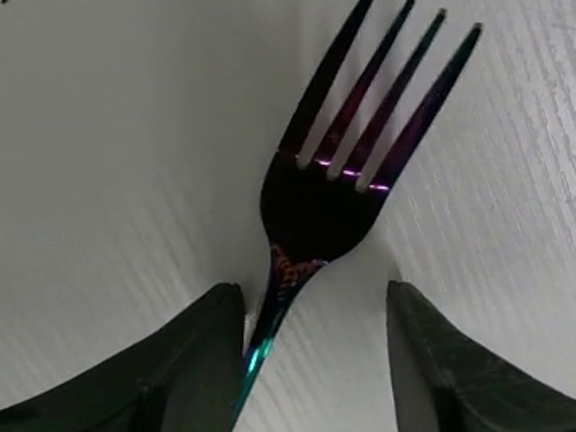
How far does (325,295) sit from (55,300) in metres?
0.07

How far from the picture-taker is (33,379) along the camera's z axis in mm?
165

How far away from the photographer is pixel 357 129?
0.13 metres

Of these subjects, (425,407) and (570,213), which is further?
(570,213)

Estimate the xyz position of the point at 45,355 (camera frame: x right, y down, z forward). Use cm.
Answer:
(-6.0, 3.5, 16.2)

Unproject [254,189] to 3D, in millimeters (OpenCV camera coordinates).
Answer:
(-7, -6, 141)

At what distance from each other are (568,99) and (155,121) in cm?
8.7

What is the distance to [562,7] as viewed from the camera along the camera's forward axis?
121mm

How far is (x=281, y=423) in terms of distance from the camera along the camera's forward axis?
0.17 metres

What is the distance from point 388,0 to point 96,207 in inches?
3.07

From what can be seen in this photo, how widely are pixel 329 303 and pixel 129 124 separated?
0.199 feet

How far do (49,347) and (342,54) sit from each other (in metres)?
0.10

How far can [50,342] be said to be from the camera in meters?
0.16

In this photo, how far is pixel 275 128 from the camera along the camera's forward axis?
0.14m

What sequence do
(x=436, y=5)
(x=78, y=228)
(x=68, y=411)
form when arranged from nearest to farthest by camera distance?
(x=68, y=411) → (x=436, y=5) → (x=78, y=228)

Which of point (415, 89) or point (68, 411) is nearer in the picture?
point (68, 411)

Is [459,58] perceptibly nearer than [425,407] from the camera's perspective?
No

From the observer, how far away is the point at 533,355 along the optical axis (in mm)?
151

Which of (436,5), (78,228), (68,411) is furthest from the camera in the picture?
(78,228)

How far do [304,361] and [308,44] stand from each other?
0.08 meters

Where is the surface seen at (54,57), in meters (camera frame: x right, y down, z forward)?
(-0.048, -0.033, 0.134)

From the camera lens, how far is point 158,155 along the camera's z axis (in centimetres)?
14.0

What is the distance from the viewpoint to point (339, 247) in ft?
0.47
